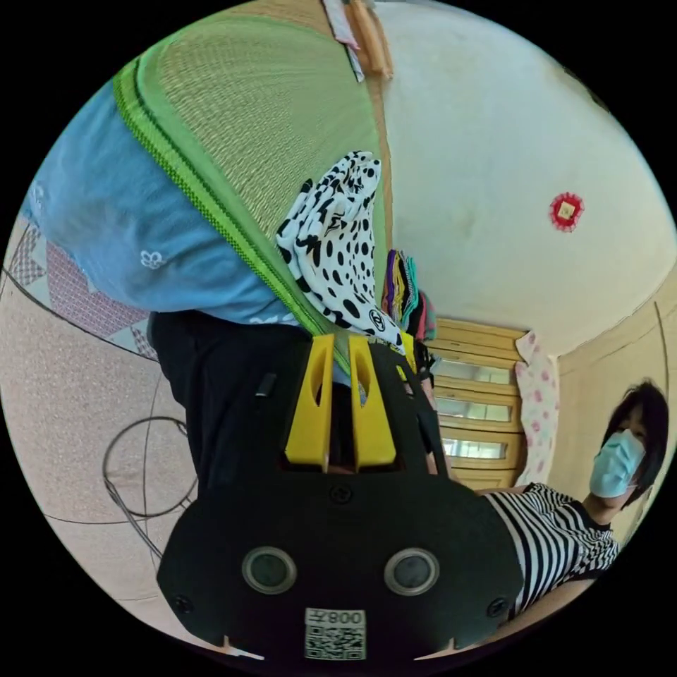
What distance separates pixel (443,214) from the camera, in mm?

About 949 mm.

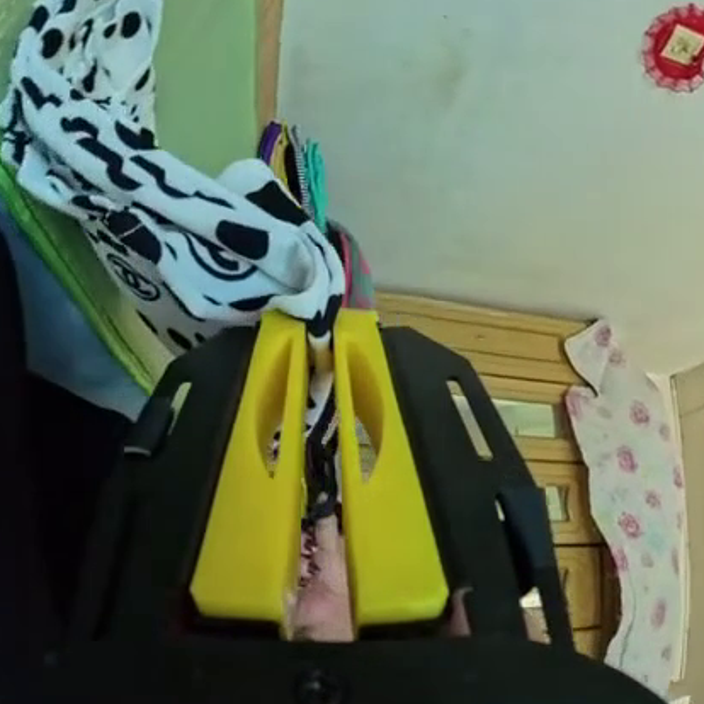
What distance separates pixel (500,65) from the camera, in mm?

About 1150 mm.

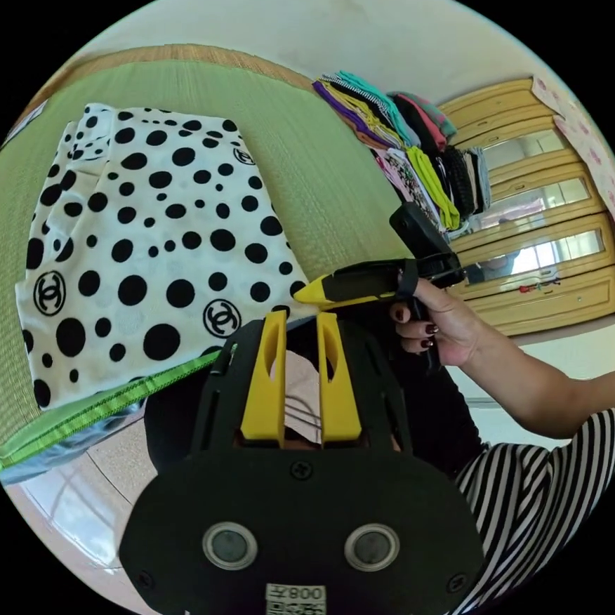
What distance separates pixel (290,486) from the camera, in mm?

About 40 mm.

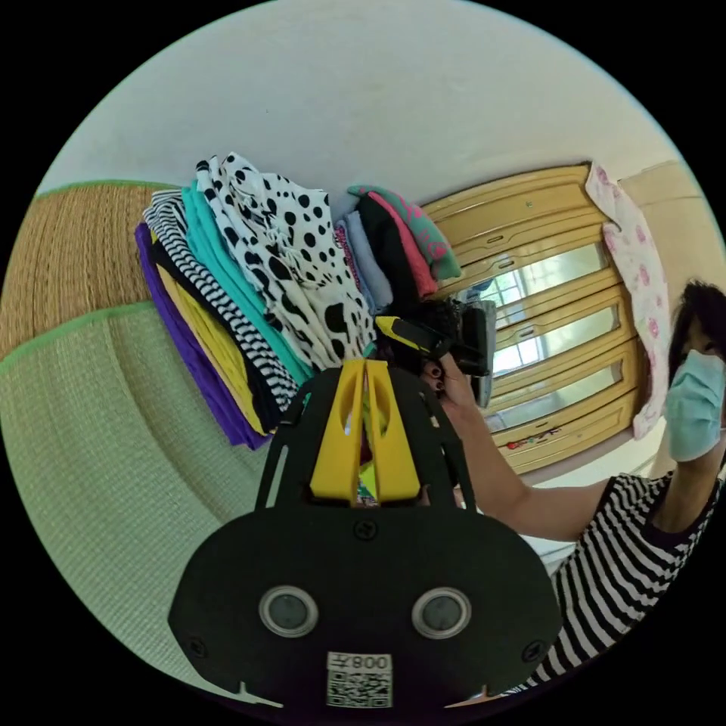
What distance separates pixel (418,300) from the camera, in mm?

About 587 mm.

